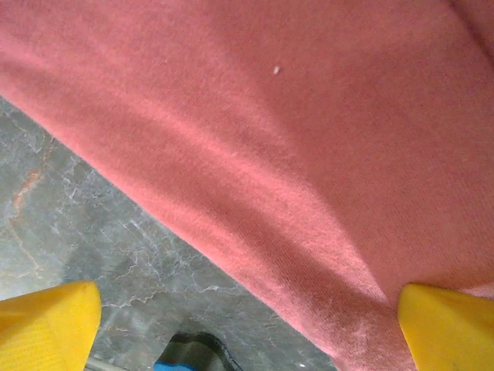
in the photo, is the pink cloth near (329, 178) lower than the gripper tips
no
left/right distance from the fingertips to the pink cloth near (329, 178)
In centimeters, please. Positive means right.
2.1
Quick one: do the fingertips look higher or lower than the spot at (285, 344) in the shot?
higher
